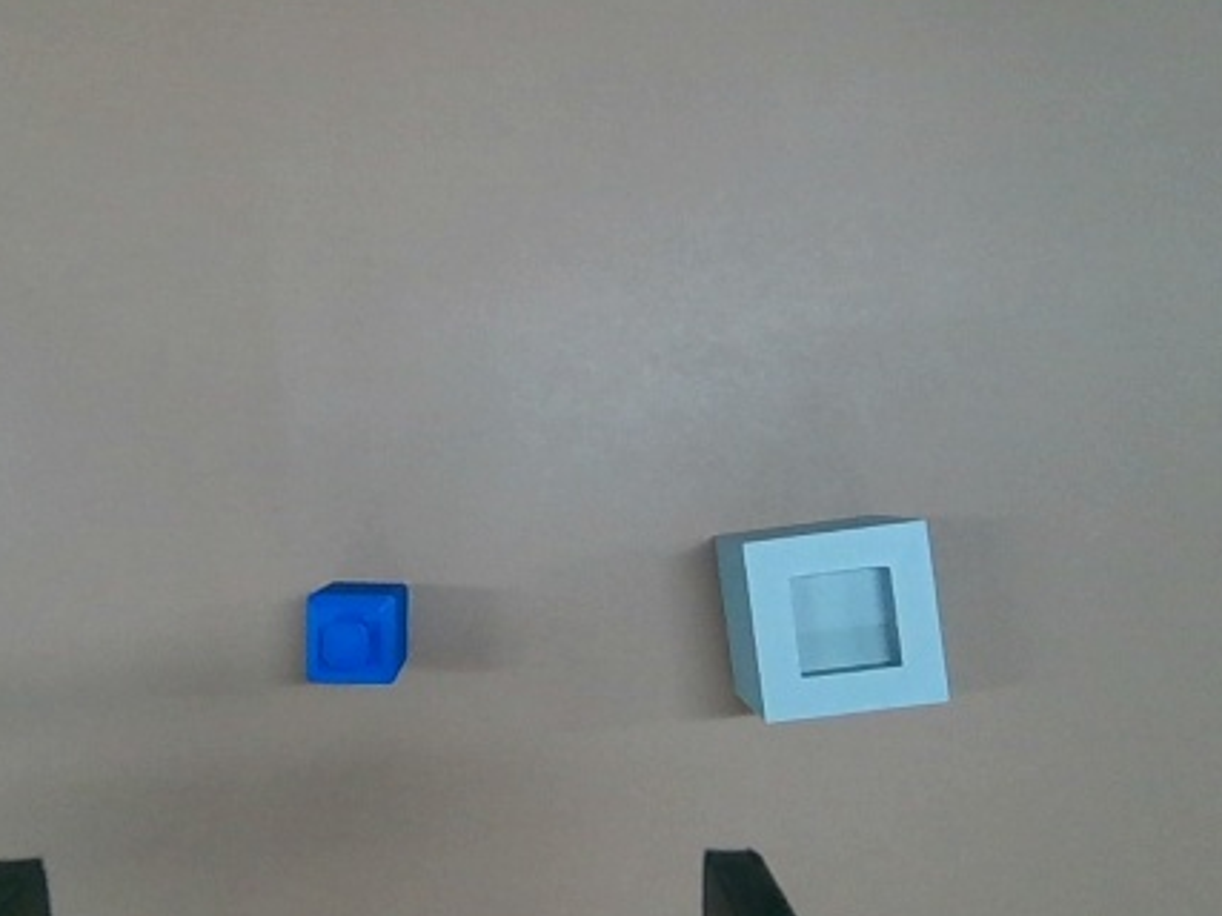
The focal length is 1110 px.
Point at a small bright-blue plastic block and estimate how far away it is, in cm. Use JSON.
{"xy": [350, 622], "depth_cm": 56.3}
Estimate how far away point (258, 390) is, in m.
0.639
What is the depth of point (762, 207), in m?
0.623
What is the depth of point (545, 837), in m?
0.630
